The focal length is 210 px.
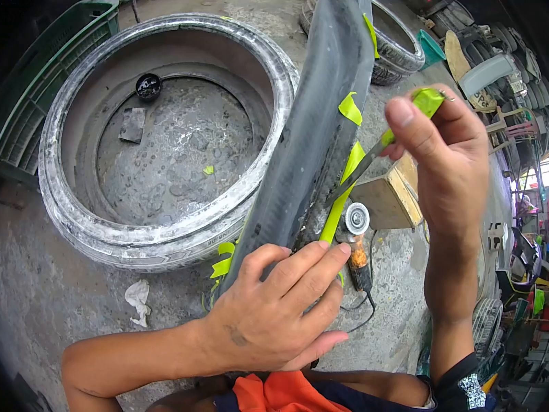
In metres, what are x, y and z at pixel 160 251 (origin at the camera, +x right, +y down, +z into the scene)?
(-0.161, 0.062, 0.261)

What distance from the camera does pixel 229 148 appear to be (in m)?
0.540

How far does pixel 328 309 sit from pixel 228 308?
0.082 m

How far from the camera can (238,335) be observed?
0.474ft

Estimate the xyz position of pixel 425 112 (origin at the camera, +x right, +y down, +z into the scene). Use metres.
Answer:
(0.090, -0.059, 0.094)

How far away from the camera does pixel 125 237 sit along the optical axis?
0.819 feet

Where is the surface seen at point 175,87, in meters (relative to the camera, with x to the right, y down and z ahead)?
(-0.303, -0.358, 0.510)

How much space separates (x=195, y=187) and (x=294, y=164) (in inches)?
14.53

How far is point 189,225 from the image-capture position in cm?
28.4

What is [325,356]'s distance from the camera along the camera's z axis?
53.7cm

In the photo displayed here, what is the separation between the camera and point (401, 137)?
0.100 meters

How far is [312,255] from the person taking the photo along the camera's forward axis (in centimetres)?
15.8

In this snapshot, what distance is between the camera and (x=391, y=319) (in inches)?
25.05

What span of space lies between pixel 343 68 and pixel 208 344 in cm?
30.4

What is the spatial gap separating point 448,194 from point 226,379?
57.0 cm

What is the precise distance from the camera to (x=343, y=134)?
0.545ft

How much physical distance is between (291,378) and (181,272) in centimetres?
34.4

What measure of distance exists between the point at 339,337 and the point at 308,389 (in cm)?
20.6
